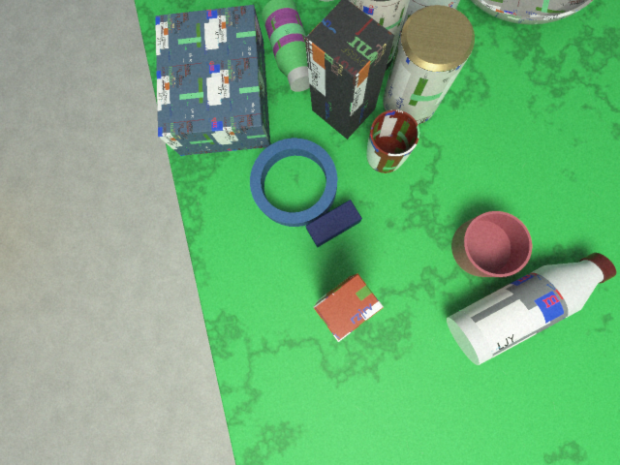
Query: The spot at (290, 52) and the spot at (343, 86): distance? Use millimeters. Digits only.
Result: 119
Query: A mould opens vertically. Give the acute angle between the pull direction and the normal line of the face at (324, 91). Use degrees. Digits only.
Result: 90
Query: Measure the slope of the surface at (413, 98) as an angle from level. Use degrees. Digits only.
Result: 90
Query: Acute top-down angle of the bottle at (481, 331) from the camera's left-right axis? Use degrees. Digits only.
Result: 28
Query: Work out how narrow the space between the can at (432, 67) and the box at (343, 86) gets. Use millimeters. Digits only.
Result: 10
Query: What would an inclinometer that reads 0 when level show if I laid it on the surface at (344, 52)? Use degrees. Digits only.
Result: 0
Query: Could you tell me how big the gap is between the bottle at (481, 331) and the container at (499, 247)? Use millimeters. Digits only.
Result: 11
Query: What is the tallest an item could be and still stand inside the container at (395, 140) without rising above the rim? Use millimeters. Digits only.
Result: 59
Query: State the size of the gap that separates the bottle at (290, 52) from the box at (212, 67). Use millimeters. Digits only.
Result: 6
